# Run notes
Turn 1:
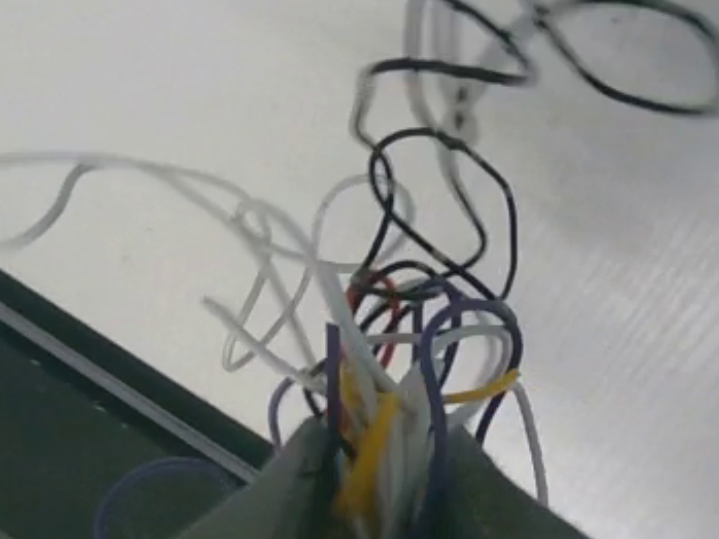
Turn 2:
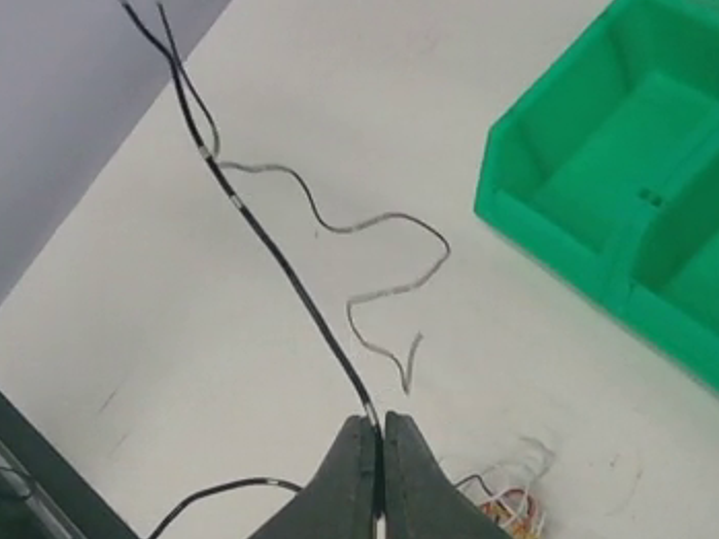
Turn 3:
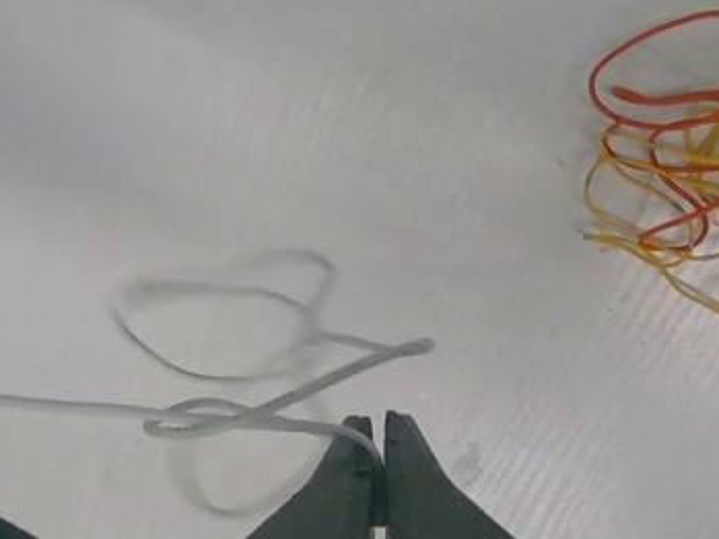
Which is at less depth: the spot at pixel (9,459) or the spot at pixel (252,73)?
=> The spot at pixel (252,73)
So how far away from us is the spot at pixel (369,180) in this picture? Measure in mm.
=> 279 millimeters
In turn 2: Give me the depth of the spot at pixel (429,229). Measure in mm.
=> 610 millimeters
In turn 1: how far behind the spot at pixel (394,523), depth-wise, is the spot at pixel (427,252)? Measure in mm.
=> 150 millimeters
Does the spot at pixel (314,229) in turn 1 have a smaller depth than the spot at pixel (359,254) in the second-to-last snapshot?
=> Yes
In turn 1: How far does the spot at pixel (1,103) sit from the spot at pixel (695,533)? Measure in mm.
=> 310 millimeters
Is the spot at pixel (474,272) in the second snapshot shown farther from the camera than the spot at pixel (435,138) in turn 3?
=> Yes
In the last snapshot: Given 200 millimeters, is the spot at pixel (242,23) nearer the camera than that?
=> No
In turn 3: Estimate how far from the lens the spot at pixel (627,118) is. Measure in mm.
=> 254 millimeters
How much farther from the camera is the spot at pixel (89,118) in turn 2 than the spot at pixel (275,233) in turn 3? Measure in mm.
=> 602 millimeters
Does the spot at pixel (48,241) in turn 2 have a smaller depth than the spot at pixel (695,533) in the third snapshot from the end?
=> No
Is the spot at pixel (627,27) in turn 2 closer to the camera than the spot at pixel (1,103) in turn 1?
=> No
